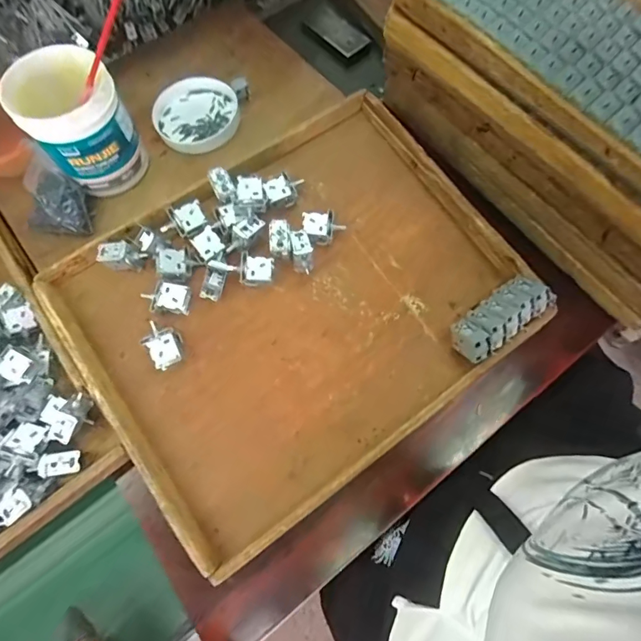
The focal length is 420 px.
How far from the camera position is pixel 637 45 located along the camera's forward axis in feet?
1.43

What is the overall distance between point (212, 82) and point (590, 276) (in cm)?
59.8

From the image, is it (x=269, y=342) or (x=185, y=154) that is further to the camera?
(x=185, y=154)

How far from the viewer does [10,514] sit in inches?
17.03

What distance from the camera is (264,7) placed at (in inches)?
33.40

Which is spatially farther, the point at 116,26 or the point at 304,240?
the point at 116,26

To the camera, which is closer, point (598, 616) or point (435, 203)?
point (598, 616)

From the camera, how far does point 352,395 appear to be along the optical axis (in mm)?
500

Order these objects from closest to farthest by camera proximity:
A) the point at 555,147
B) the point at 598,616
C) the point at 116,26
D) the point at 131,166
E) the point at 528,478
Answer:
the point at 598,616, the point at 528,478, the point at 555,147, the point at 131,166, the point at 116,26

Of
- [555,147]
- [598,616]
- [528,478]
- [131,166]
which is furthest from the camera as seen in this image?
[131,166]

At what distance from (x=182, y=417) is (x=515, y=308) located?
0.41 meters

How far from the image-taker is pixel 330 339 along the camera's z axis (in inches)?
20.25

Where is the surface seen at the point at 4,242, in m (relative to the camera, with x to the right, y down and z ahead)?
(-0.411, -0.102, 0.542)

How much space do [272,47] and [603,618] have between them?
2.591ft

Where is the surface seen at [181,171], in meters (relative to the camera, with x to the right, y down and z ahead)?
(-0.198, -0.212, 0.592)

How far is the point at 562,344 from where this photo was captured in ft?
1.84

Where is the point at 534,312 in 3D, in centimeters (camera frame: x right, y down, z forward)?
(25.2, -0.9, 49.1)

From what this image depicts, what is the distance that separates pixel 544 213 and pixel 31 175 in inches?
25.35

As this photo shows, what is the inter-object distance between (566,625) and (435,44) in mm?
555

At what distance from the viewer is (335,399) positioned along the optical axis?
497 millimetres

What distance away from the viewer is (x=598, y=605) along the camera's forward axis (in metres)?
0.19

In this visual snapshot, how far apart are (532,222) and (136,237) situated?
507 mm

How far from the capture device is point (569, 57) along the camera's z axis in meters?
0.43
